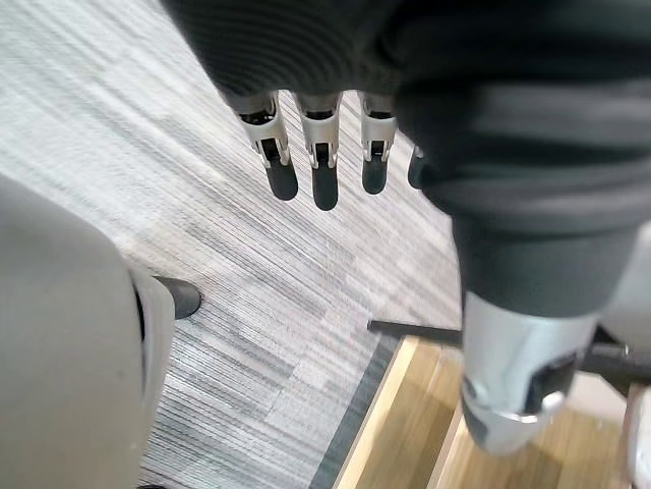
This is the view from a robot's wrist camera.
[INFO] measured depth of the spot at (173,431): 48 centimeters
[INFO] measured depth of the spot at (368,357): 66 centimeters
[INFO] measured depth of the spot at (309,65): 7 centimeters
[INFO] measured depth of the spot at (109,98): 51 centimeters
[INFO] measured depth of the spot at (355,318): 66 centimeters
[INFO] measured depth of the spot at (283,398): 57 centimeters
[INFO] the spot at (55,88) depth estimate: 48 centimeters
